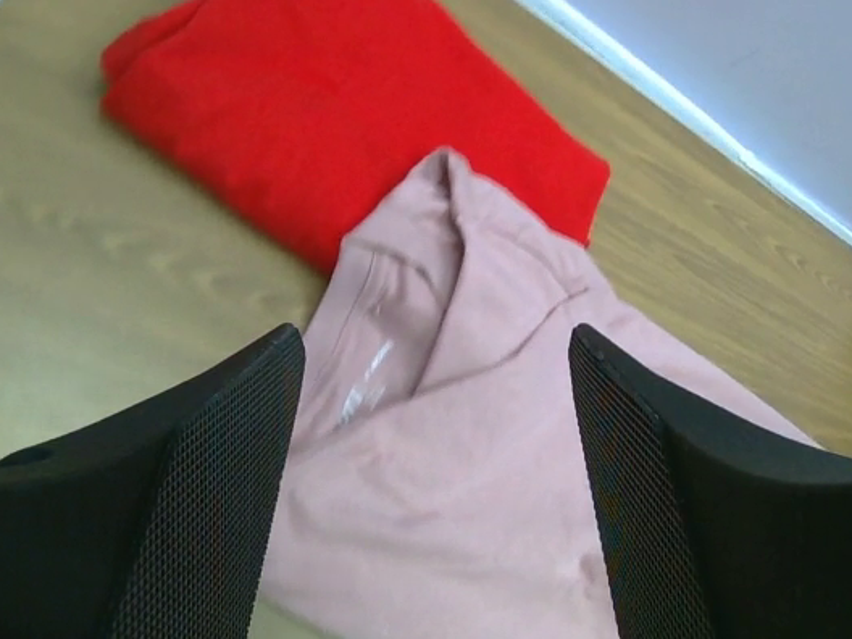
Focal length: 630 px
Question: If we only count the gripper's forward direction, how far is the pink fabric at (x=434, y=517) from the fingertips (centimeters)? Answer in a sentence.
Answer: The forward offset of the pink fabric at (x=434, y=517) from the gripper's fingertips along the gripper's axis is 2.8 centimeters.

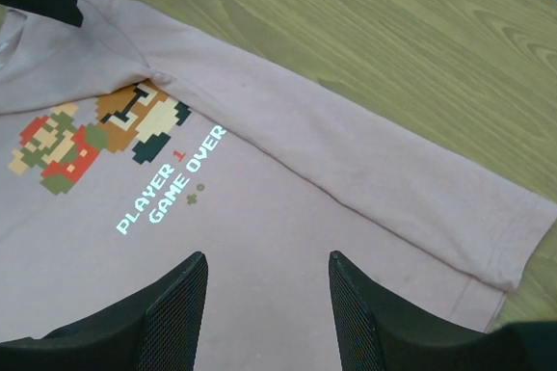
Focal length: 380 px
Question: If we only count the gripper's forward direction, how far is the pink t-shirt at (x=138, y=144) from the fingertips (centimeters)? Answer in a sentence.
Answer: The forward offset of the pink t-shirt at (x=138, y=144) from the gripper's fingertips along the gripper's axis is 22.3 centimeters.

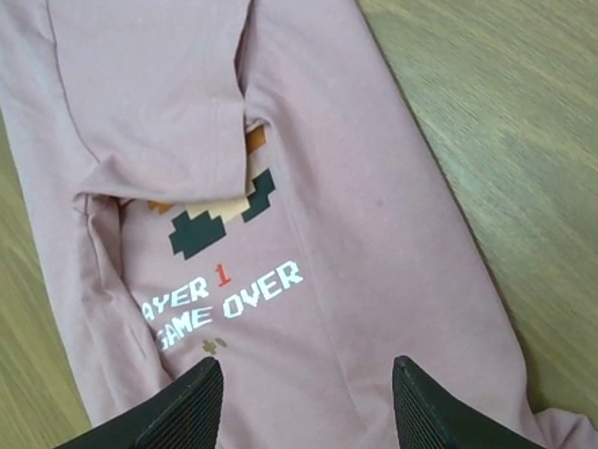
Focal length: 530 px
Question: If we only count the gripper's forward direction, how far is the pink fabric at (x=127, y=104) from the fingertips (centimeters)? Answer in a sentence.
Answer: The forward offset of the pink fabric at (x=127, y=104) from the gripper's fingertips along the gripper's axis is 23.6 centimeters.

